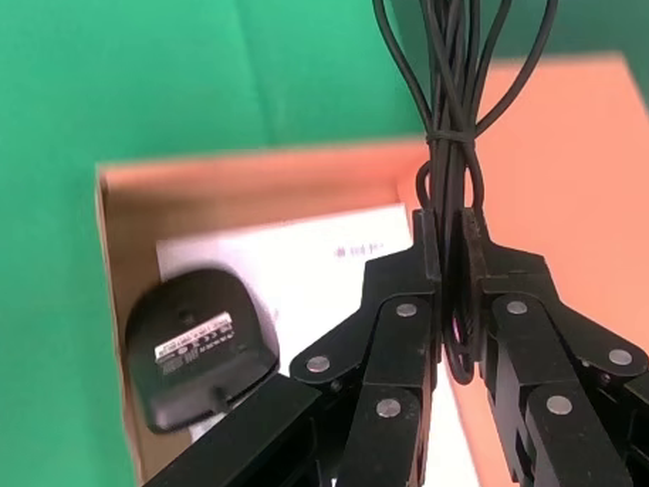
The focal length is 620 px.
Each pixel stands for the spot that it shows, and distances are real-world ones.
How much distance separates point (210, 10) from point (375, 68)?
0.346 feet

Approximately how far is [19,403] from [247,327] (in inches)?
3.97

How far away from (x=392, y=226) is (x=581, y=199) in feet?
0.382

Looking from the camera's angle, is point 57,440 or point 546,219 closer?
point 57,440

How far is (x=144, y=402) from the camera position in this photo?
0.275 meters

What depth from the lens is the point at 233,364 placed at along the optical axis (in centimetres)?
28.1

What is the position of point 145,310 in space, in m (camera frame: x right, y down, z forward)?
(-0.078, 0.030, 0.290)

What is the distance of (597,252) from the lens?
0.351m

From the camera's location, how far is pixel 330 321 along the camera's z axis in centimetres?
34.2

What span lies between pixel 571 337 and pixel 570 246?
0.868ft

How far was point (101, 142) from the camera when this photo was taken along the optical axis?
327mm

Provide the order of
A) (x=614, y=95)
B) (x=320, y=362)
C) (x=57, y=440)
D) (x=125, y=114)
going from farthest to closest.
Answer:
(x=614, y=95) > (x=125, y=114) > (x=57, y=440) > (x=320, y=362)

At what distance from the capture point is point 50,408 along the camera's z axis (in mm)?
290

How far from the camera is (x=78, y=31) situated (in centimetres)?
33.8

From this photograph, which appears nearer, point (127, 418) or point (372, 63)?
point (127, 418)

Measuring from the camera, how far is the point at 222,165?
324 millimetres

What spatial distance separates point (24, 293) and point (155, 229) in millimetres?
63

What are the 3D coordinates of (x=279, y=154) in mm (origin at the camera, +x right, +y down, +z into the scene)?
(-25, -51, 359)

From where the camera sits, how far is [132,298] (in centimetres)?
30.9

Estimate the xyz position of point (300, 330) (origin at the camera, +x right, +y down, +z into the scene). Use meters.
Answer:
(-0.012, 0.046, 0.335)

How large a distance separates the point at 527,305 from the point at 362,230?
25.4cm

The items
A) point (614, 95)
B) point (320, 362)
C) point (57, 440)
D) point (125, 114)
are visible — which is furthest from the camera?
point (614, 95)

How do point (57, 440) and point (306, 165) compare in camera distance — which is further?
point (306, 165)
